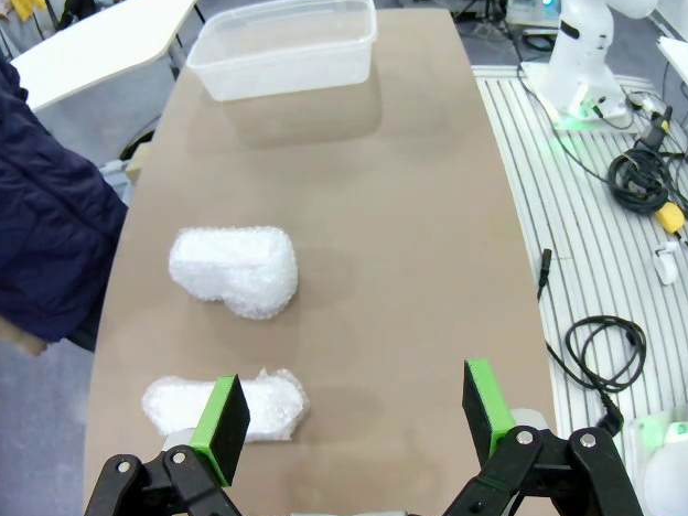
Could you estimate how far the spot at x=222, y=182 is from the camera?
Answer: Approximately 596 mm.
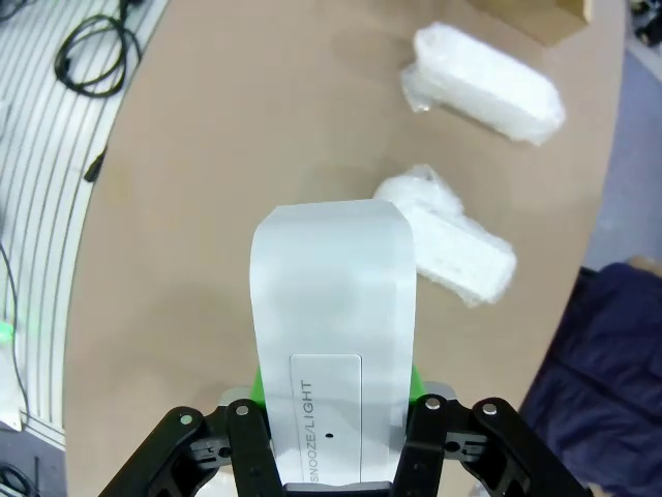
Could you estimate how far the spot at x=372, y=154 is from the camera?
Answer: Approximately 387 mm.
